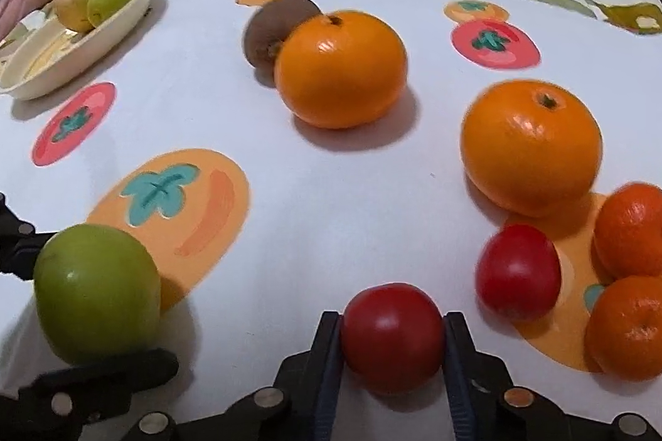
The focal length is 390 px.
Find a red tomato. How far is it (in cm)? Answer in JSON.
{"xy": [393, 325], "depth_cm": 10.3}
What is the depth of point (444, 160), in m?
0.168
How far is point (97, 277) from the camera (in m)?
0.091
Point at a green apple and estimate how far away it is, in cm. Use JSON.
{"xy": [96, 283], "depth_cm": 9.1}
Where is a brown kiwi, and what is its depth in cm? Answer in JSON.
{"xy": [278, 16], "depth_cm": 18.2}
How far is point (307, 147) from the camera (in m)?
0.174
